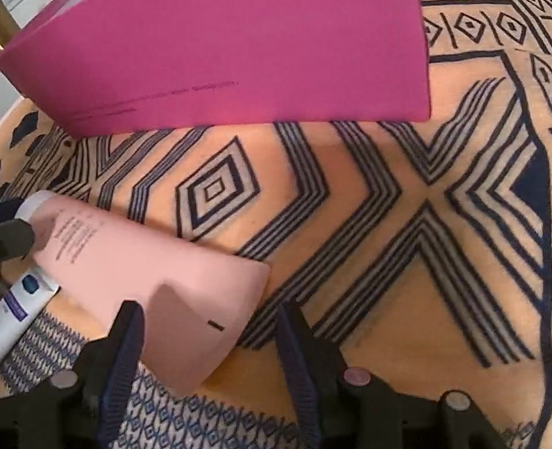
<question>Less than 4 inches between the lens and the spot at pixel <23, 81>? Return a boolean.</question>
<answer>False</answer>
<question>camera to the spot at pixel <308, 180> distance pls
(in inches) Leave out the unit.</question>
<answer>6.3</answer>
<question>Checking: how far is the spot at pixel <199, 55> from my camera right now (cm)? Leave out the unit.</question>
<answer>15.8</answer>
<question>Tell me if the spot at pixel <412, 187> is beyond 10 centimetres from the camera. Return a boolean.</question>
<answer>True</answer>
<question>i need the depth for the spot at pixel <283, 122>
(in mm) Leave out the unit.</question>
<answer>187</answer>
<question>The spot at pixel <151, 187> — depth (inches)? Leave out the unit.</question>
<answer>7.7</answer>
